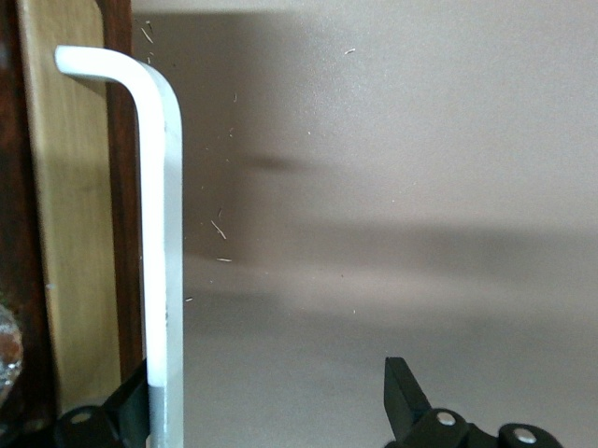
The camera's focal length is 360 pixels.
the handle seen at (161, 234) or the spot at pixel (211, 215) nearer to camera
Reply in plain English.
=> Of the handle seen at (161, 234) and the spot at pixel (211, 215), the lower depth value goes to the handle seen at (161, 234).
the spot at pixel (65, 134) or the spot at pixel (342, 430) nearer to camera
Reply in plain English.
=> Of the spot at pixel (65, 134) and the spot at pixel (342, 430), the lower depth value goes to the spot at pixel (65, 134).
the spot at pixel (421, 293) or the spot at pixel (89, 169) nearer to camera
Reply in plain English.
=> Of the spot at pixel (421, 293) and the spot at pixel (89, 169), the lower depth value goes to the spot at pixel (89, 169).
the spot at pixel (346, 399) or the spot at pixel (2, 198) nearer to camera
Reply in plain English.
=> Of the spot at pixel (346, 399) and the spot at pixel (2, 198), the lower depth value goes to the spot at pixel (2, 198).
